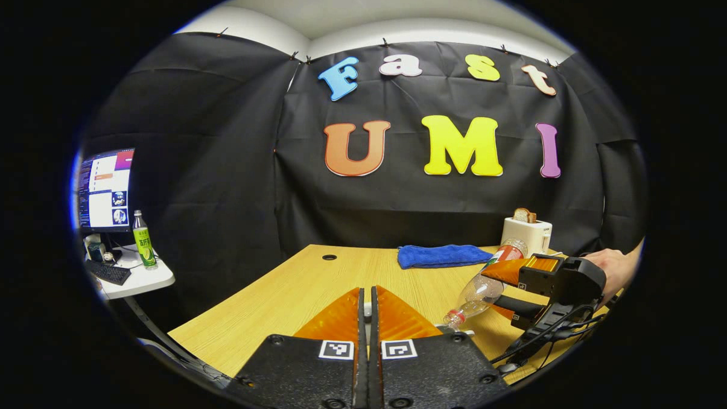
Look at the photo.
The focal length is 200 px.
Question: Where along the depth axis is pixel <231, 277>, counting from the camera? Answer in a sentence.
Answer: From where the picture was taken, pixel <231, 277> is about 64.5 centimeters away.

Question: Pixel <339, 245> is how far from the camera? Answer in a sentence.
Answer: Relative to the camera, pixel <339, 245> sits at a depth of 87.1 centimeters.

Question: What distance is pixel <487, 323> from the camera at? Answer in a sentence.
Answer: Along the camera's viewing axis, pixel <487, 323> is 24.2 centimeters out.

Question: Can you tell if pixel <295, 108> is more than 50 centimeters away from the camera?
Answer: yes

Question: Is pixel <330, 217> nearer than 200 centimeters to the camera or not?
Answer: yes

